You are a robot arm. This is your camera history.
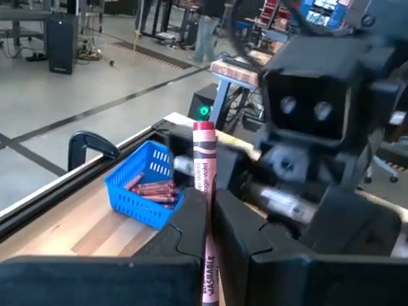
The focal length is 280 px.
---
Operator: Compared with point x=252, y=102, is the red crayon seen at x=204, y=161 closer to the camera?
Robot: Yes
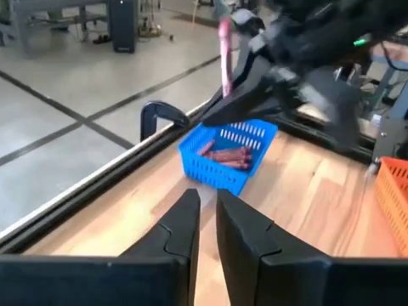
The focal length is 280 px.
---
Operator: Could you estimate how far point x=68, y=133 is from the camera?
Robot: 187.7 cm
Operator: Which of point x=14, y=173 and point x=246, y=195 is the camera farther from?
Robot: Point x=14, y=173
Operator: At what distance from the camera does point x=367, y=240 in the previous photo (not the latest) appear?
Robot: 12.1 cm
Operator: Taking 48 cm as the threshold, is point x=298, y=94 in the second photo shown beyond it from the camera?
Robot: No
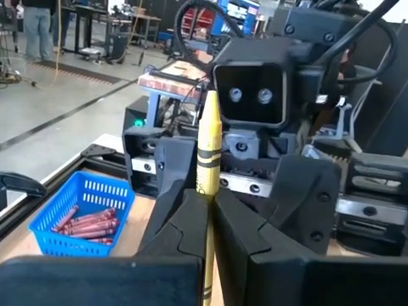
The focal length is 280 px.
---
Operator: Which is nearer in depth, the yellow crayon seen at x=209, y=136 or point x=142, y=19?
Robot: The yellow crayon seen at x=209, y=136
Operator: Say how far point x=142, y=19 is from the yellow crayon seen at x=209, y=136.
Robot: 580.9 cm
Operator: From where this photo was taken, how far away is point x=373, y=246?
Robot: 16.0 cm
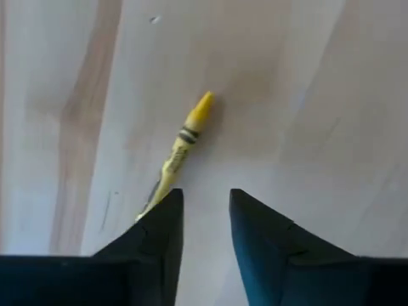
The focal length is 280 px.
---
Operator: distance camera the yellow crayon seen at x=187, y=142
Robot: 13.0 cm
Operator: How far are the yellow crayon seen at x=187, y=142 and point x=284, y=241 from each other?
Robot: 7.4 cm
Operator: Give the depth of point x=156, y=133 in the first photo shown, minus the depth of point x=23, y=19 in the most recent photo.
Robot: 49.6 cm
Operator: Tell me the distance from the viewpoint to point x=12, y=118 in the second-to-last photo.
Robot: 253.9 cm
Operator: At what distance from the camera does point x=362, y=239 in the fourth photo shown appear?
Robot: 13.7 cm
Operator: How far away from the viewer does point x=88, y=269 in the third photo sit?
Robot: 3.3 cm
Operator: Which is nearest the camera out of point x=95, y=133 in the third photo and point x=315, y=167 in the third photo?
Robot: Point x=315, y=167 in the third photo
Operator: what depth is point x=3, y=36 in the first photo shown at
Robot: 302.5 cm
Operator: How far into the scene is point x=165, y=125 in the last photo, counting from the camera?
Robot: 13.2 cm
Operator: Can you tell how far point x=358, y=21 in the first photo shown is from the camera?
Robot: 17.9 cm
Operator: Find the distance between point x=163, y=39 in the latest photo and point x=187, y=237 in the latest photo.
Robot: 10.1 cm
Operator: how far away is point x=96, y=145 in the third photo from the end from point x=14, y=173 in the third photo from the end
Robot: 50.5 cm
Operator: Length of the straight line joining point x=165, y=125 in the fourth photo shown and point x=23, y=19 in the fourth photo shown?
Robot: 8.5 cm
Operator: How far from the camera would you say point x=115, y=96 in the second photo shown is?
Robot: 239.2 cm
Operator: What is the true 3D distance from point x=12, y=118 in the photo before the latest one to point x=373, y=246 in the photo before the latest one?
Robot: 310.9 cm
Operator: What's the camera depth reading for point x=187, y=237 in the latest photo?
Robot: 15.1 cm
